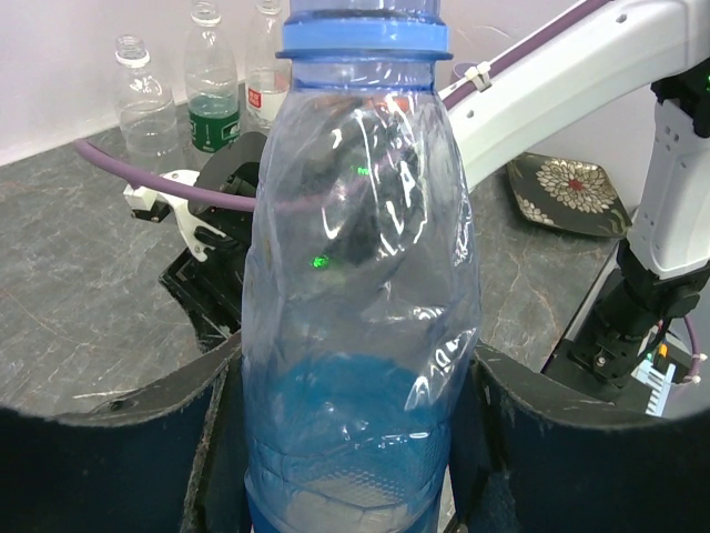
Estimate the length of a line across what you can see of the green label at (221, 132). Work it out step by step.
Real size ≈ 6.2 cm
Opposite edges: (192, 132), (240, 132)
Size in the image = 240 − 192 = 48 px
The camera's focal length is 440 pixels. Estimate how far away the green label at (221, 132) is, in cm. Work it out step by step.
Distance = focal length × real size ÷ size in the image = 440 × 6.2 ÷ 48 = 56.8 cm
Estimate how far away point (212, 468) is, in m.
0.082
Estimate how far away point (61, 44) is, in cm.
58.6
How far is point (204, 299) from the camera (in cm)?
36.2
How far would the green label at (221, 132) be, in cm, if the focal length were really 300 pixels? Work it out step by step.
Distance = focal length × real size ÷ size in the image = 300 × 6.2 ÷ 48 = 38.8 cm
